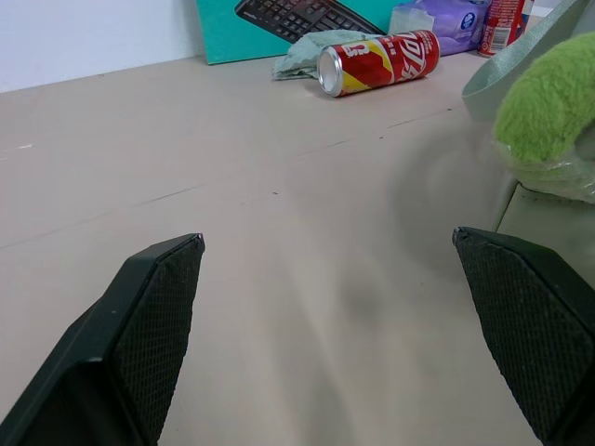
How far does the camera sit from the point at x=386, y=52, in cm?
approximately 40.1 cm
Which one is more in the foreground, the point at x=268, y=130 or the point at x=75, y=103?
the point at x=268, y=130
What's the distance between the point at x=386, y=52 and the point at x=268, y=130, in cm?
approximately 16.6 cm
What is the depth value of the point at x=354, y=421, in cm?
approximately 14.5 cm
Report the depth value at the point at x=152, y=334. Measure in cm.
approximately 6.7 cm
Ranking the point at x=233, y=196 and the point at x=103, y=313 by distance from the camera, which comes out farther?
the point at x=233, y=196
